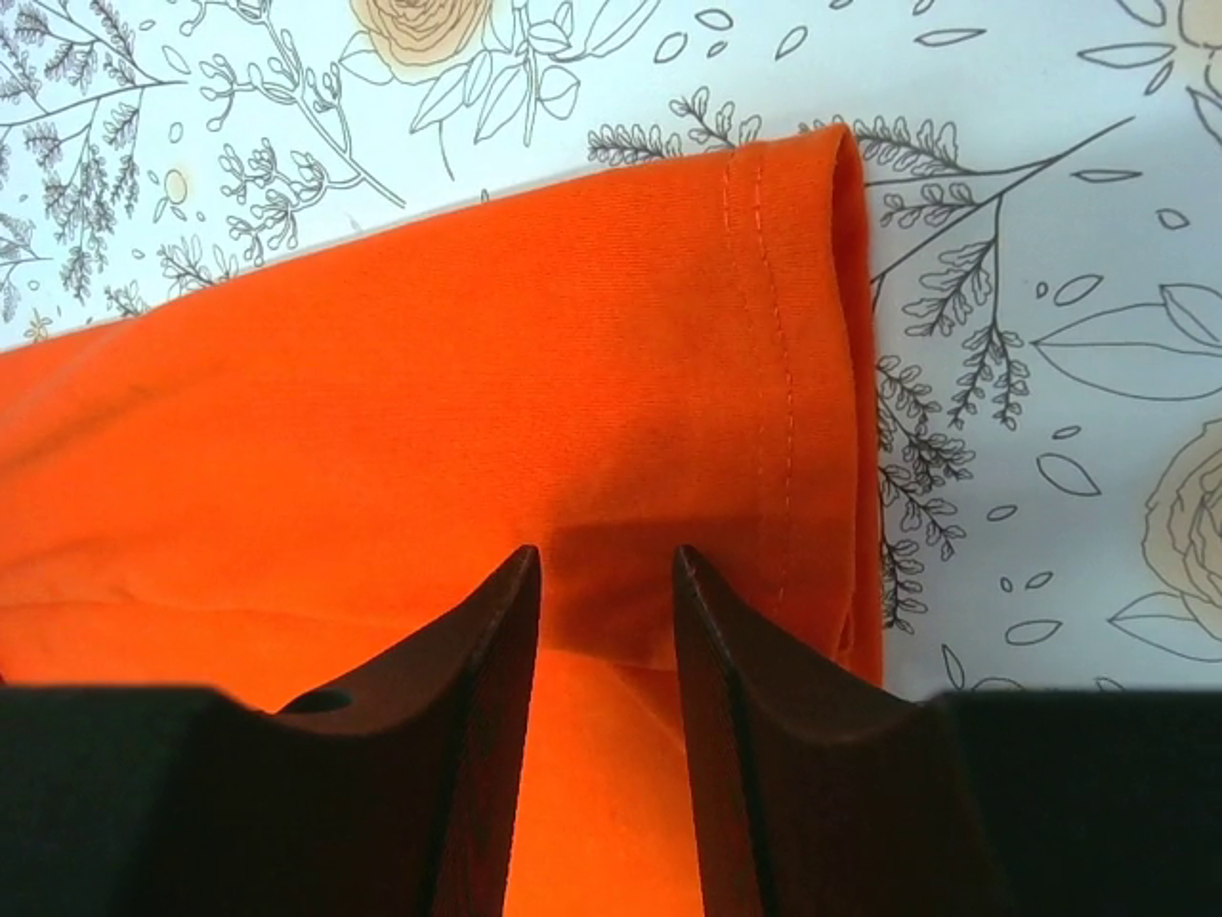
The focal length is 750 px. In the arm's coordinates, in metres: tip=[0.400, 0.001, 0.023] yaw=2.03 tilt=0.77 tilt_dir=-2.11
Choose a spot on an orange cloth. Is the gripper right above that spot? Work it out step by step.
Orange cloth: at (608, 367)
Spot straight below the gripper: (621, 552)
Gap right in the picture ≈ -0.002 m
Gap up in the picture ≈ 0.038 m
Picture right, in the arm's axes = (cos(yaw), sin(yaw)) = (cos(2.03), sin(2.03)) = (-0.443, 0.896)
Picture up, in the arm's axes = (-sin(yaw), cos(yaw)) = (-0.896, -0.443)
Move = gap right × picture right + gap up × picture up = -0.002 × (-0.443, 0.896) + 0.038 × (-0.896, -0.443) = (-0.033, -0.019) m
Goal = tip + move = (0.400, 0.001) + (-0.033, -0.019) = (0.367, -0.018) m
Length of the move = √((-0.033)² + (-0.019)²) = 0.038 m
Lined up (within 0.02 m)? 0.038 ≥ 0.02, so no
